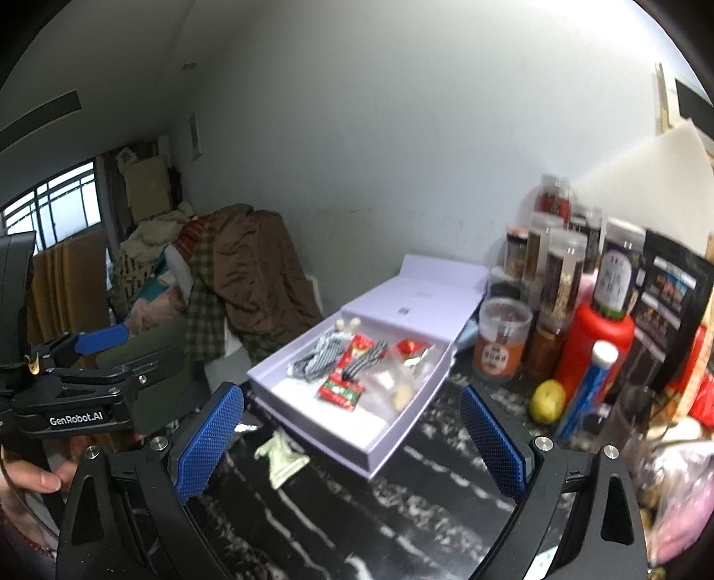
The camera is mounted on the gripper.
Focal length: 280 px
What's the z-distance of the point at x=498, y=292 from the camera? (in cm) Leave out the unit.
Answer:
42.2
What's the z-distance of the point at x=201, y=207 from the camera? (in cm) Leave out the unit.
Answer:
187.5
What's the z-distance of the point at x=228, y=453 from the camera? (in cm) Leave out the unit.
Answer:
30.5
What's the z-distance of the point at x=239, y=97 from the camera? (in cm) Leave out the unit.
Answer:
96.9
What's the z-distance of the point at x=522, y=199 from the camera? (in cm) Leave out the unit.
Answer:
43.7
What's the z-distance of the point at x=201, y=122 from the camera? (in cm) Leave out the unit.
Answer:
139.0
